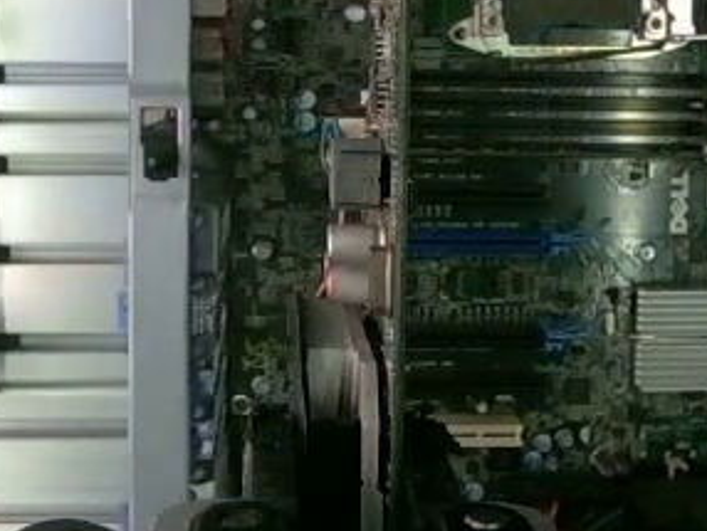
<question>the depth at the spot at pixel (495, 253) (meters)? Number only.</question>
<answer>0.420</answer>
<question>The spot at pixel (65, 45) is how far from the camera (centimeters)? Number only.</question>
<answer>41.2</answer>
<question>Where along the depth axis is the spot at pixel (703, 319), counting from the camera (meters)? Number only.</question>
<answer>0.432</answer>
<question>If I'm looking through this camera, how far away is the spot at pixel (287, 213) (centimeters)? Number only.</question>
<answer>41.3</answer>
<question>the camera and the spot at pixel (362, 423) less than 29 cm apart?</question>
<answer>yes</answer>
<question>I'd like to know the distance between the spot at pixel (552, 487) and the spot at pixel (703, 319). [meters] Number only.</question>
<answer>0.097</answer>
